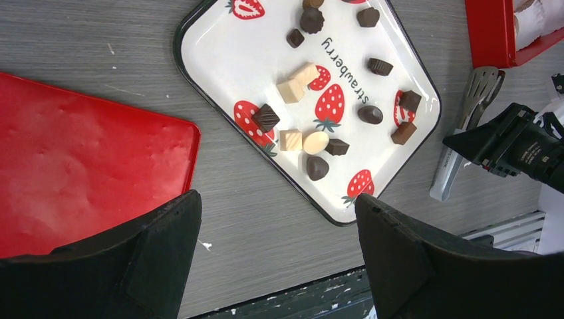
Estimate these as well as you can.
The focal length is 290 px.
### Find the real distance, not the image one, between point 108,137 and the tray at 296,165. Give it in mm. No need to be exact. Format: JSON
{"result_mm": 223}

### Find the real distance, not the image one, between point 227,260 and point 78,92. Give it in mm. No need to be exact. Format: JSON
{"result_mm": 259}

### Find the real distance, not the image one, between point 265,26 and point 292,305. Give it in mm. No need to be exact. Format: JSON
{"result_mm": 399}

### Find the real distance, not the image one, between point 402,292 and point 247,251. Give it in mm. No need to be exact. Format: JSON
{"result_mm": 323}

